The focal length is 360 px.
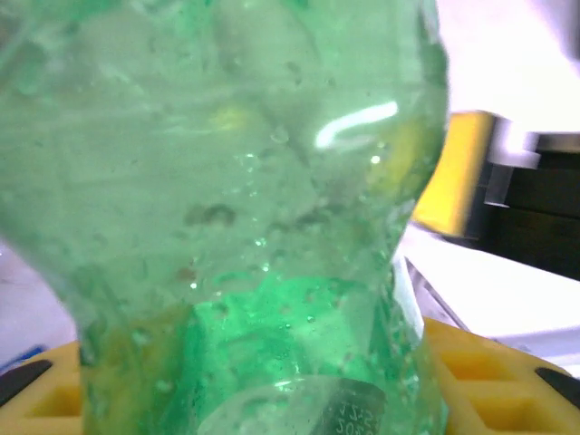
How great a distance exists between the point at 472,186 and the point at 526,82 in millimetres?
478

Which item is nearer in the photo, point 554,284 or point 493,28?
point 493,28

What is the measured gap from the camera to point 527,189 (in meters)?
0.16

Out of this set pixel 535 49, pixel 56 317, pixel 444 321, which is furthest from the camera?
pixel 444 321

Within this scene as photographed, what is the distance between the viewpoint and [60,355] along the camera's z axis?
0.07 metres

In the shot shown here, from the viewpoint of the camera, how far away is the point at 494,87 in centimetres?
53.9

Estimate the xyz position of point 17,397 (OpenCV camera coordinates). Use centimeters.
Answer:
(-4.5, 3.0, 5.8)

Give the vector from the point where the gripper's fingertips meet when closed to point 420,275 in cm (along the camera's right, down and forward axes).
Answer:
(27.2, 9.3, 64.2)

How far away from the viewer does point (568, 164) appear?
0.16 meters

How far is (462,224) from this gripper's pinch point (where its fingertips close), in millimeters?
110

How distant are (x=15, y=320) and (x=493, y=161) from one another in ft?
1.25

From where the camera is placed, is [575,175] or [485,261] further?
[485,261]

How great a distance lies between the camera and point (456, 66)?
55.4 centimetres

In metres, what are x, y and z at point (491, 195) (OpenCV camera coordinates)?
(0.098, -0.010, 0.169)

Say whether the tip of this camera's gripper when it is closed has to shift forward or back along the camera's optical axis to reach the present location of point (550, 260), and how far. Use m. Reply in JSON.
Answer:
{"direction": "forward", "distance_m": 0.052}

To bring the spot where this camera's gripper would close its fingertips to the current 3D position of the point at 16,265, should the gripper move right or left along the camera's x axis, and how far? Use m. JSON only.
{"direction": "left", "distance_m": 0.254}

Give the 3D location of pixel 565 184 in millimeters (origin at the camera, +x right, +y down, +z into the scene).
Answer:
(117, -13, 148)

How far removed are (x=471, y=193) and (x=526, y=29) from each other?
48.3 cm

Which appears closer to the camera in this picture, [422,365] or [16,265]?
[422,365]

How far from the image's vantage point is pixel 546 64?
497 mm

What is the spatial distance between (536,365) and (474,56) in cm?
59.4

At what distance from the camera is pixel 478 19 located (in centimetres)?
51.6

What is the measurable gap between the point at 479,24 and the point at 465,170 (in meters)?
0.49

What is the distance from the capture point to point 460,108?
0.57 m

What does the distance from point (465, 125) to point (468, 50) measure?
0.48m

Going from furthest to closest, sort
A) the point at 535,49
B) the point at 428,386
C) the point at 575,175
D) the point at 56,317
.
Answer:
the point at 535,49 → the point at 56,317 → the point at 575,175 → the point at 428,386

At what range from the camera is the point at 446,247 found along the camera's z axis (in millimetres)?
692
